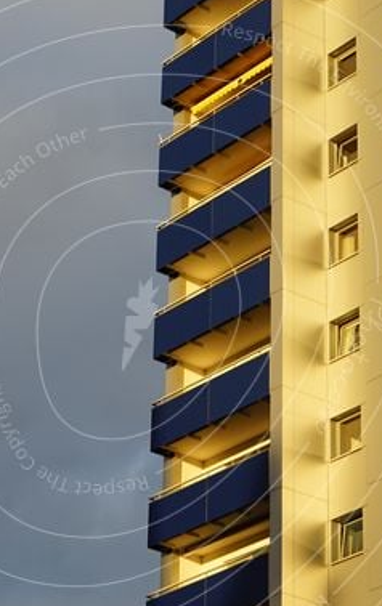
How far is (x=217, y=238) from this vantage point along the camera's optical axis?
57.3 m

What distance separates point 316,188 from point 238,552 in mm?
10812

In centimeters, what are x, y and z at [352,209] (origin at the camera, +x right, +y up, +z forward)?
(450, 261, 5267)

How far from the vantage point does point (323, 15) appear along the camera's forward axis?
56.8 meters

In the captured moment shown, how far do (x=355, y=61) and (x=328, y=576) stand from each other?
51.3 feet

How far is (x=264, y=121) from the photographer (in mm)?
56492

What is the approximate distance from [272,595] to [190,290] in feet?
47.9

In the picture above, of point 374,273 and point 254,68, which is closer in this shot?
point 374,273

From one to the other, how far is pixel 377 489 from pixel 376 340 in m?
4.26

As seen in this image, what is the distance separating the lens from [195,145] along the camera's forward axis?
60300 millimetres

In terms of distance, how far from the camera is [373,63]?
53.5 meters

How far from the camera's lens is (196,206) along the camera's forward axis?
59.6 m

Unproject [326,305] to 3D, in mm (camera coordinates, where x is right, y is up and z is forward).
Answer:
(3767, -70, 52372)

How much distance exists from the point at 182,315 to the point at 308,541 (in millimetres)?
11349

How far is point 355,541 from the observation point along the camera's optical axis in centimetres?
4836

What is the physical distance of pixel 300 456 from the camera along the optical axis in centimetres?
5011

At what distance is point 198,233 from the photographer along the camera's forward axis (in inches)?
2296

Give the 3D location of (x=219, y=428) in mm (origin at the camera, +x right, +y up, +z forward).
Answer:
(824, -3692, 55012)

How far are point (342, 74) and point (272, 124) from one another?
8.26 ft

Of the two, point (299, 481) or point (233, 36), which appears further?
point (233, 36)
